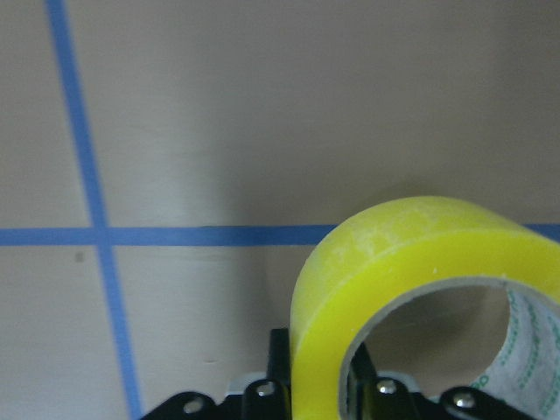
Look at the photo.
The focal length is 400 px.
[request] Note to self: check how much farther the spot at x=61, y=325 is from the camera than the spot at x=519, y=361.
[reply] 61 millimeters.
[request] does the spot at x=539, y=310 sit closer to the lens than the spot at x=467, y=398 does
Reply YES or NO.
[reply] NO.
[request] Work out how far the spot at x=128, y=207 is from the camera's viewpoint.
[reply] 205 millimeters.
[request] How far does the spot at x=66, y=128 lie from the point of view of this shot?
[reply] 198 millimeters.
